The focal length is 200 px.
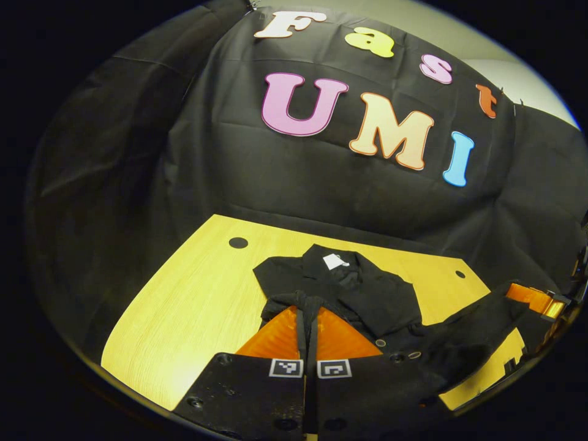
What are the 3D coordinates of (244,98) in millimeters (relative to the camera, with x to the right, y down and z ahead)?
(-206, -538, 596)

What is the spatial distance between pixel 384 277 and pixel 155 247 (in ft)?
2.820

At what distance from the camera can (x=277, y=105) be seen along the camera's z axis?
1.970ft

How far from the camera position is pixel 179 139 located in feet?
2.080

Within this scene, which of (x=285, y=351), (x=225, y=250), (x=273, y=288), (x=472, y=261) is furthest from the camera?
(x=472, y=261)

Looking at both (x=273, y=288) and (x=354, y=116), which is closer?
(x=273, y=288)

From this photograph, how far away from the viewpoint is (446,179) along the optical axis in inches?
24.72

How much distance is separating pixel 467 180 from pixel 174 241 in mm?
1403

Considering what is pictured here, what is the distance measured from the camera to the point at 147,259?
0.610m

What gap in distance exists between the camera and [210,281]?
0.349 meters

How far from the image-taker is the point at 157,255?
68.0 cm

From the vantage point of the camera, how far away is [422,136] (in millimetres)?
576

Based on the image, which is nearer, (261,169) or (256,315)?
(256,315)

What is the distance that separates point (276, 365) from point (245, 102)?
0.821m

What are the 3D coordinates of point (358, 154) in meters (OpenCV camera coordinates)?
(0.233, -0.277, 0.647)

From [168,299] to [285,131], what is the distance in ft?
2.221

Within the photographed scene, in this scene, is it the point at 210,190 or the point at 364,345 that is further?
the point at 210,190

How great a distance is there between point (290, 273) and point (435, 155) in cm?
75.7

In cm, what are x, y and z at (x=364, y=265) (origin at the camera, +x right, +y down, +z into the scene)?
(19.0, 13.9, 48.7)

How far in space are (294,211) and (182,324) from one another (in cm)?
61.7

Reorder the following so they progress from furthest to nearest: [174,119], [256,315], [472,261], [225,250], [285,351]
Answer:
[472,261], [174,119], [225,250], [256,315], [285,351]

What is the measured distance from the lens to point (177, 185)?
2.324ft

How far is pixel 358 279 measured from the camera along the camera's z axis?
0.437m
